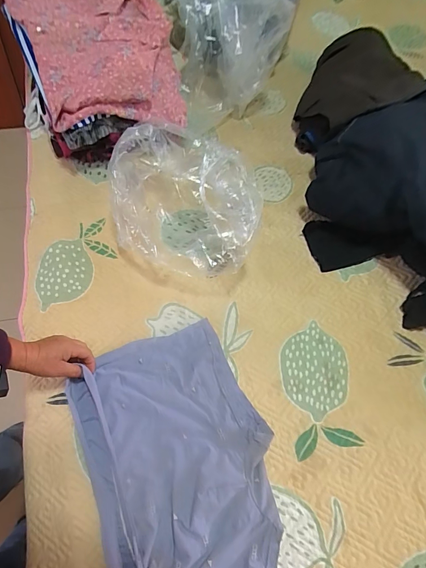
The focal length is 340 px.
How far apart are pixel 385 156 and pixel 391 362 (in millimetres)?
385

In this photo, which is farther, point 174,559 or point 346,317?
point 346,317

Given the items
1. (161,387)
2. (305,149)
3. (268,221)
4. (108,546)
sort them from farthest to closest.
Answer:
(305,149) → (268,221) → (161,387) → (108,546)

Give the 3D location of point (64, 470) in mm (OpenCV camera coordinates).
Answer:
(-226, 283, 454)

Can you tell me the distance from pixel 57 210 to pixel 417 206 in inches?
26.70

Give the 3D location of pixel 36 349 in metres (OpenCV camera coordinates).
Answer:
(-0.265, 0.097, 0.461)

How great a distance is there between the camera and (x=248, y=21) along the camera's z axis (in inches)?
34.80

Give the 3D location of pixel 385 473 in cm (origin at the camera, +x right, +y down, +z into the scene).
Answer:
(25.9, 30.2, 56.8)

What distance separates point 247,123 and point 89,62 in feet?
1.39

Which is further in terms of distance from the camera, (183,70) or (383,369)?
(183,70)

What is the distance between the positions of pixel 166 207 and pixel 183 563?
65.2 cm

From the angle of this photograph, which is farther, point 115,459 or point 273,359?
point 273,359

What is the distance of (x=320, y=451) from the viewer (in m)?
0.56

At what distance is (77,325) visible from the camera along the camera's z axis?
580 millimetres

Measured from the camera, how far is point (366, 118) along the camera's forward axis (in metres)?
0.85

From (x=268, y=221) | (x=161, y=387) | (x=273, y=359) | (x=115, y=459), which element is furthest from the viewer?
(x=268, y=221)

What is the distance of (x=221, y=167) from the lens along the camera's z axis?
623mm

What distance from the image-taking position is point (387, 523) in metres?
0.53

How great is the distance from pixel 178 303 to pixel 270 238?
0.843 feet

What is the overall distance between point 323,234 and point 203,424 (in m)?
0.48

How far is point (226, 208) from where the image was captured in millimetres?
631

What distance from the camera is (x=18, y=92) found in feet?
5.39

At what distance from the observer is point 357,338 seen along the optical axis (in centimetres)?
69.6
